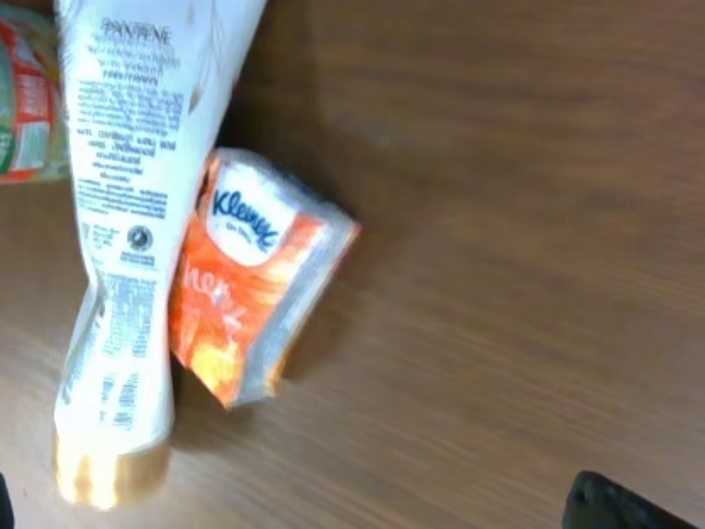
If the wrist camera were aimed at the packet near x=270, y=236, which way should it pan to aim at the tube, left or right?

left

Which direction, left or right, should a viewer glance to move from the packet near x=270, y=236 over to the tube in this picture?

left

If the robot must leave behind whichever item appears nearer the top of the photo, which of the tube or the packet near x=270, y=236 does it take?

the packet

